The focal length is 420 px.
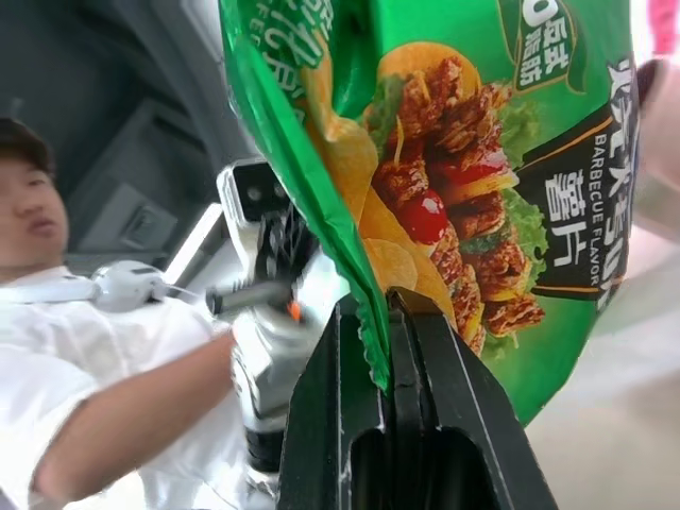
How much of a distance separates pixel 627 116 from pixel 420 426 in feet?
0.421

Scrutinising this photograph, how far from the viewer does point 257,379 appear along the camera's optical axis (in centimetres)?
26.9

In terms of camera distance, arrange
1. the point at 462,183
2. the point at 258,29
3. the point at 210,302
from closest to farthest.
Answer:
the point at 258,29 < the point at 462,183 < the point at 210,302

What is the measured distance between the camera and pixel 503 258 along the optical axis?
0.124 meters

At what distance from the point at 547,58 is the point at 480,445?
101 millimetres

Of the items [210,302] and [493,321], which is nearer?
[493,321]

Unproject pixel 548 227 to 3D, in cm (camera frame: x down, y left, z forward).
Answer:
(-0.9, -6.7, 13.1)

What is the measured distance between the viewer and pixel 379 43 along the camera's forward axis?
0.092m

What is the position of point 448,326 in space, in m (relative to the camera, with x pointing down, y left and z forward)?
(0.013, -0.020, 0.074)

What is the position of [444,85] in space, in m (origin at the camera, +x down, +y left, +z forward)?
(-0.039, -0.025, 0.097)

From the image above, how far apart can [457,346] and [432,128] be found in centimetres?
5.6

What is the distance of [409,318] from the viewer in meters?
0.077

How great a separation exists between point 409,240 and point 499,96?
0.143 ft

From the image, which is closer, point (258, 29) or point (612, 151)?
point (258, 29)

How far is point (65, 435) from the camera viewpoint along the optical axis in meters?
0.417

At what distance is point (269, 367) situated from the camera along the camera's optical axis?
0.857 ft

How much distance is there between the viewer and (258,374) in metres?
0.265

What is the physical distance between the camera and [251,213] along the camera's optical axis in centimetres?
25.0

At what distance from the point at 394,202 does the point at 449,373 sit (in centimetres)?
5.1

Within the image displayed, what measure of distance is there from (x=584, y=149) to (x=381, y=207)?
7.2 centimetres

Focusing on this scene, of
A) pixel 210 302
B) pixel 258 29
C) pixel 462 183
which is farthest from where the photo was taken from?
pixel 210 302

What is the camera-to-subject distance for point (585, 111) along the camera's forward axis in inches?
4.84

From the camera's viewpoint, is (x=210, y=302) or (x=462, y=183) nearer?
(x=462, y=183)
